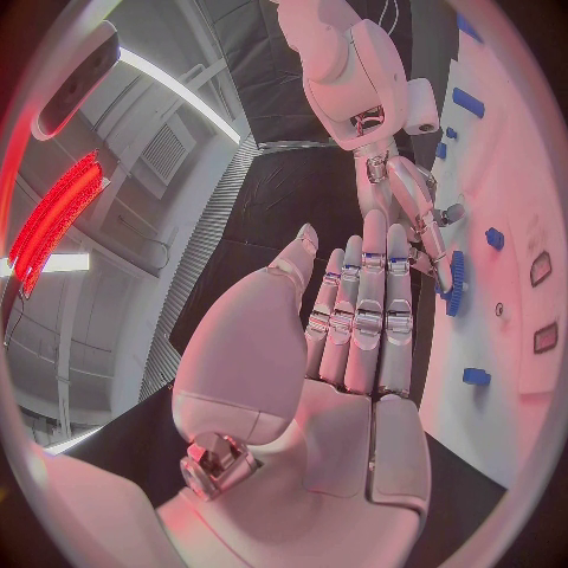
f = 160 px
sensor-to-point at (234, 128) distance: 69 inches
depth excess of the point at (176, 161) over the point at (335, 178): 26 inches
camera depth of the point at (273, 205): 39 inches
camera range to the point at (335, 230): 32 inches
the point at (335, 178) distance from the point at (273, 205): 17 inches
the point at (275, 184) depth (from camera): 41 inches
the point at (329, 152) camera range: 38 inches
